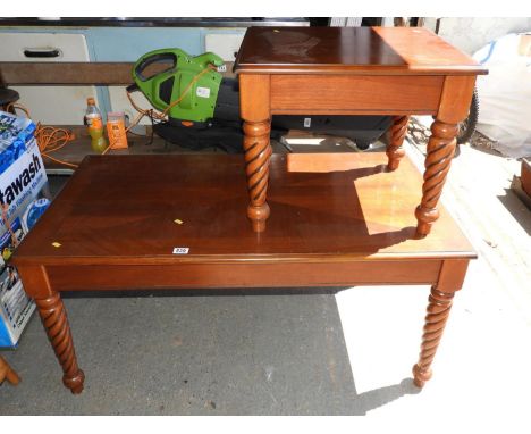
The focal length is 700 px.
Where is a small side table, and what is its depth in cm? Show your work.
Pixel: (353, 91)
Opposite edges: (239, 86), (471, 98)
Size in pixels = √((471 - 239)² + (98 - 86)²) = 232 px
Real size ≈ 49.6 cm
Depth = focal length × real size / size in pixels = 700 × 49.6 / 232 = 149.7 cm
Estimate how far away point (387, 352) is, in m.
1.865
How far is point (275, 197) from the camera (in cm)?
175.2
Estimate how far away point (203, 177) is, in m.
1.828
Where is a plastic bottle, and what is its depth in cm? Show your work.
Pixel: (95, 126)
Opposite edges: (89, 98), (100, 152)
Size in pixels = √((100 - 89)² + (152 - 98)²) = 55 px
Real size ≈ 19.0 cm
Depth = focal length × real size / size in pixels = 700 × 19.0 / 55 = 241.8 cm
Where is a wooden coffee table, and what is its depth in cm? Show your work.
Pixel: (221, 242)
Opposite edges: (20, 245), (460, 232)
Size in pixels = √((460 - 20)² + (245 - 232)²) = 440 px
Real size ≈ 103.8 cm
Depth = focal length × real size / size in pixels = 700 × 103.8 / 440 = 165.1 cm
